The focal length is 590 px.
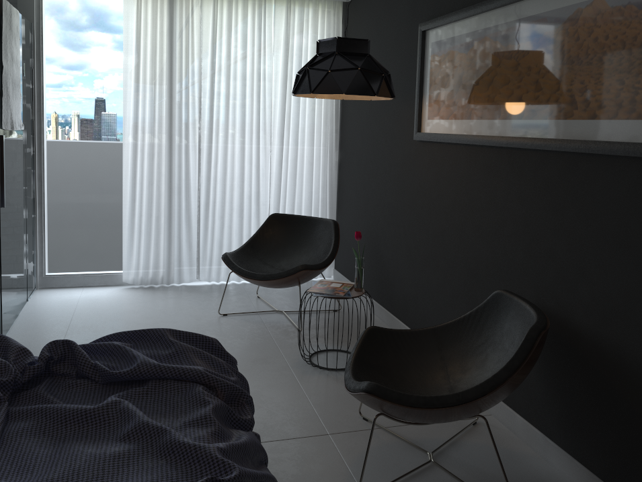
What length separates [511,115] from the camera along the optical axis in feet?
9.10

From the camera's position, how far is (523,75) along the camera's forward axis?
2.67 metres

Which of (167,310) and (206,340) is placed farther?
(167,310)

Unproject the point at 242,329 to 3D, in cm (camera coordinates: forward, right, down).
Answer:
(412, -54, 60)

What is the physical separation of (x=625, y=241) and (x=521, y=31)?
1108 millimetres

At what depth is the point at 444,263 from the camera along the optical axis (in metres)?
3.47

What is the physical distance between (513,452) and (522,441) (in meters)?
0.12

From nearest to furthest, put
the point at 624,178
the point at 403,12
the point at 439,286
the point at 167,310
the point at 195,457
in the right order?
the point at 195,457 < the point at 624,178 < the point at 439,286 < the point at 403,12 < the point at 167,310

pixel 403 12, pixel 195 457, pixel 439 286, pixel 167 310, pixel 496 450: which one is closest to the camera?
pixel 195 457

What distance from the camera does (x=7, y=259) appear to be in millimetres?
3832

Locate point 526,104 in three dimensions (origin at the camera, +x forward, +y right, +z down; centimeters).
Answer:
(266, 94, -62)

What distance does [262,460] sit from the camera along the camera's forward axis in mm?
1842

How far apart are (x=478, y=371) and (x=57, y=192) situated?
3722 millimetres

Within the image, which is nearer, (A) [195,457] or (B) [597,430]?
(A) [195,457]

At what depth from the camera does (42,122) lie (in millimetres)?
4660

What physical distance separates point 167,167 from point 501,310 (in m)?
3.20

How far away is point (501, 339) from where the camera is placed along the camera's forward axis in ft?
8.66

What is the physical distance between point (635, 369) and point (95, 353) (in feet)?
6.23

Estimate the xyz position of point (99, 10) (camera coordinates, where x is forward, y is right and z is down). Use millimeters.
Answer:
(4654, -1780, -1851)

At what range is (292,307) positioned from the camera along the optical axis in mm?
4647

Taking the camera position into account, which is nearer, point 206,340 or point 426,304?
point 206,340

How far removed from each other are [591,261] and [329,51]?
1754 millimetres

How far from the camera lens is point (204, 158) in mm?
5031
